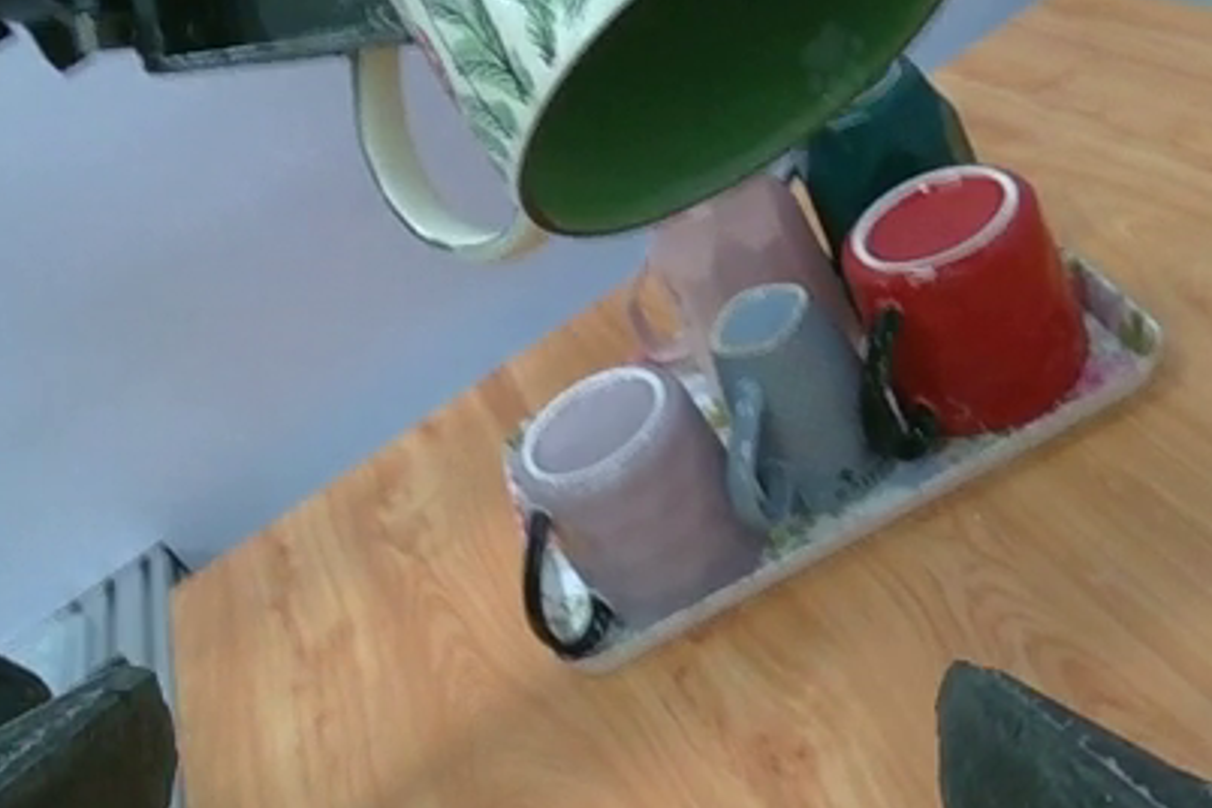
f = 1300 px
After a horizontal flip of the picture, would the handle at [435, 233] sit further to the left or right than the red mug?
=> Right
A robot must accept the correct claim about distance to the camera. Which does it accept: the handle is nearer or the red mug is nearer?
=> The handle is nearer
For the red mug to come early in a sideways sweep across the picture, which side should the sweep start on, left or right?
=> Right
